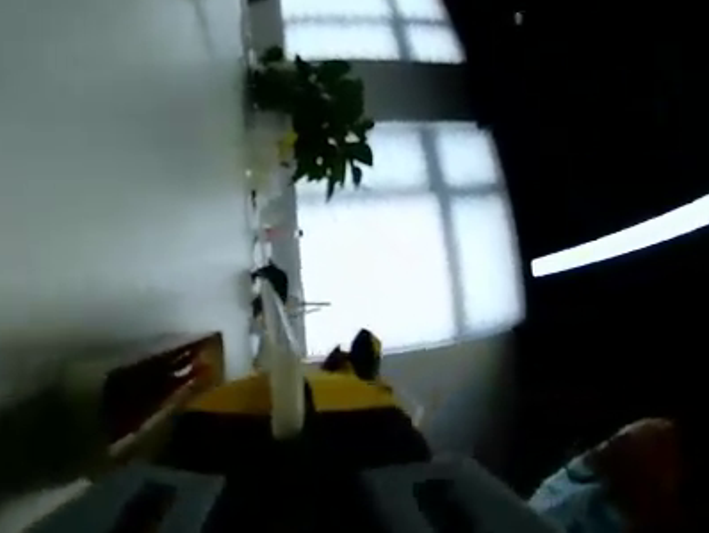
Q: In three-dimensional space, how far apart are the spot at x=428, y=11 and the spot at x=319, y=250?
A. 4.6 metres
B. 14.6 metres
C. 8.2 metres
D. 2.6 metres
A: D
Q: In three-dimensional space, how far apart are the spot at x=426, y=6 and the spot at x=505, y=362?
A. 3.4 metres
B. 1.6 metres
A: A
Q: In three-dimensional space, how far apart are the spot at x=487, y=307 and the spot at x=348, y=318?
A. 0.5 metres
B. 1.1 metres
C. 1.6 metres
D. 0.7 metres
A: B
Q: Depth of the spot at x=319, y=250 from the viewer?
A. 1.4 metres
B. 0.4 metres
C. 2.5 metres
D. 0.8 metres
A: C
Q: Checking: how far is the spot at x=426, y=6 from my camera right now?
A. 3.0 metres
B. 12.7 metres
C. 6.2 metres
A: A
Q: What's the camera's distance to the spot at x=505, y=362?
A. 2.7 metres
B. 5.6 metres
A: A
